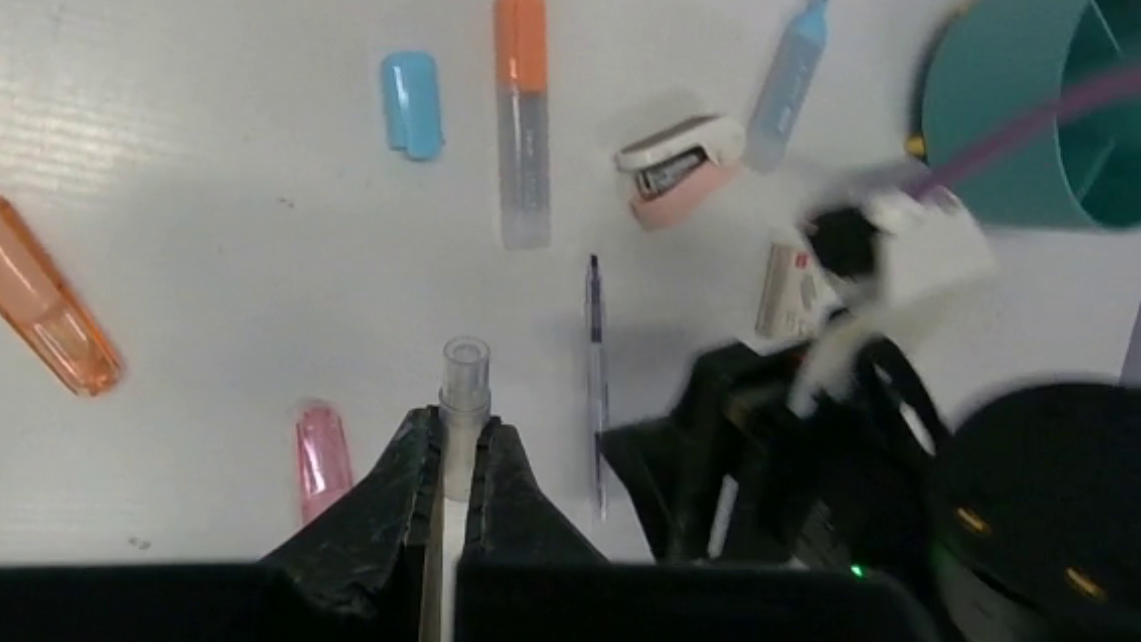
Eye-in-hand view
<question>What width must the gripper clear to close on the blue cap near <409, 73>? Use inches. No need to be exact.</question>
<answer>Probably around 1 inch.</answer>
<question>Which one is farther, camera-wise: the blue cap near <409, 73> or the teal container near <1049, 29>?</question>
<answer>The teal container is the farther one.</answer>
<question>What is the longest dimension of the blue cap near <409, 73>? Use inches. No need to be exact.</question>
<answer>2 inches, roughly.</answer>
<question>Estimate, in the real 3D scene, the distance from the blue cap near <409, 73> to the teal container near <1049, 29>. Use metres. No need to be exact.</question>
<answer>Roughly 0.33 metres.</answer>
